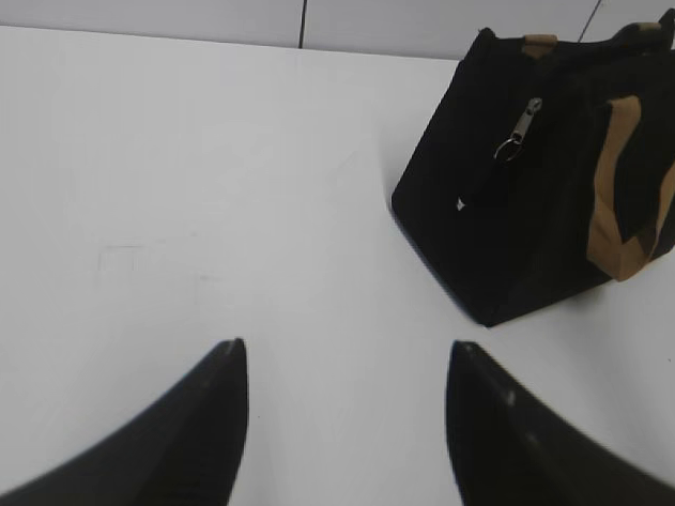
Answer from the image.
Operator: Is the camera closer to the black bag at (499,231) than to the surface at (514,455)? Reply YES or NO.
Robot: NO
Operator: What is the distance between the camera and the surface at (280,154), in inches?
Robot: 21.9 in
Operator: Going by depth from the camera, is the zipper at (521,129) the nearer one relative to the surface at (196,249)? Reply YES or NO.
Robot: YES
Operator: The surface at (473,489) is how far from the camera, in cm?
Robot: 10.3 cm
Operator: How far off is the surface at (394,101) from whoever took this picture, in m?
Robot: 0.646 m
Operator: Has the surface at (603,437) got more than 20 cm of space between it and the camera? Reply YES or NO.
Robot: YES
